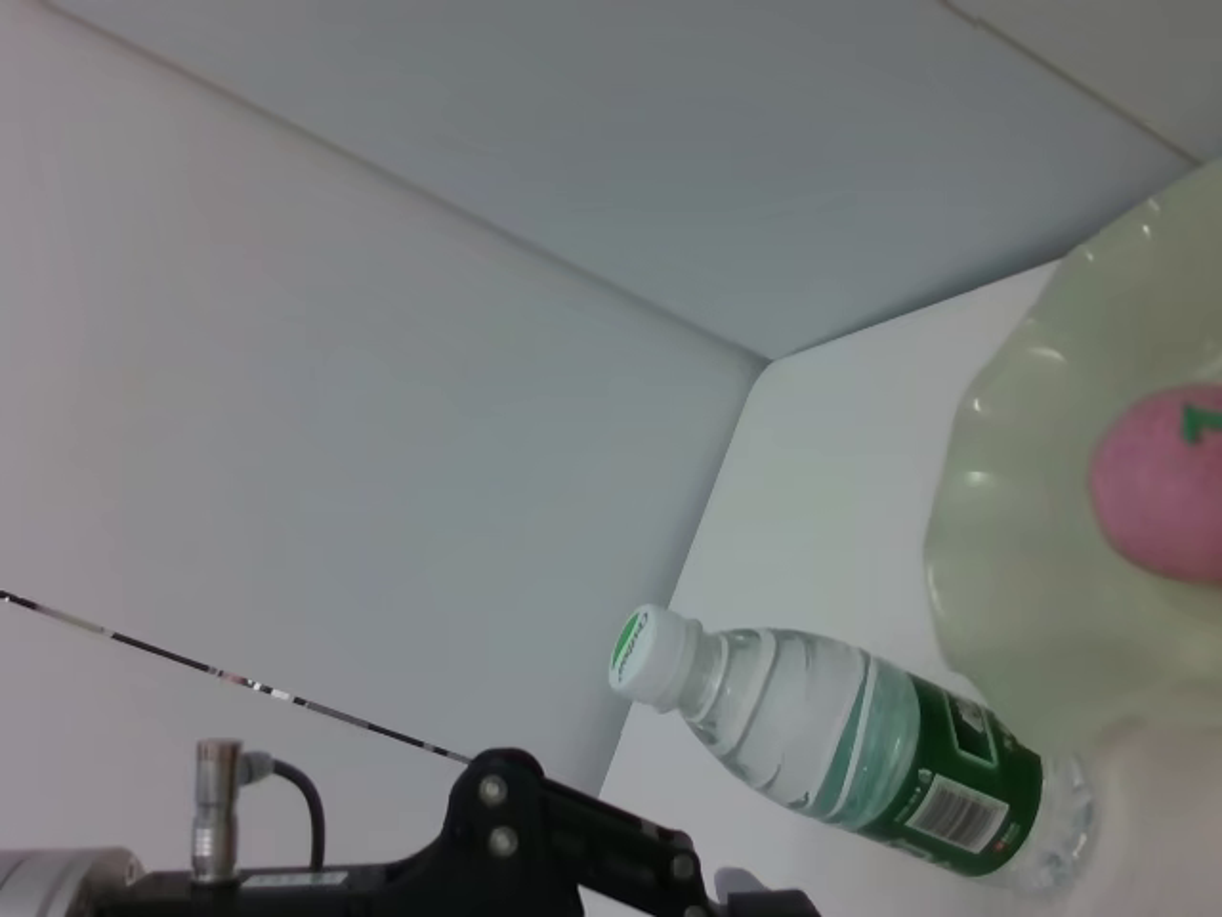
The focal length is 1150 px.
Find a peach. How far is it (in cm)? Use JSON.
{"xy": [1159, 480], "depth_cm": 37.4}
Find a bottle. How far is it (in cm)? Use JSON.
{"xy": [841, 742], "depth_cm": 38.0}
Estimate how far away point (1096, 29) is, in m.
0.44
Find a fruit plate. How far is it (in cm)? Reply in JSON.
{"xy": [1022, 537], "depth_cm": 46.2}
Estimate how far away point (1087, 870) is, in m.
0.40
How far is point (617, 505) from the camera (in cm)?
85.6
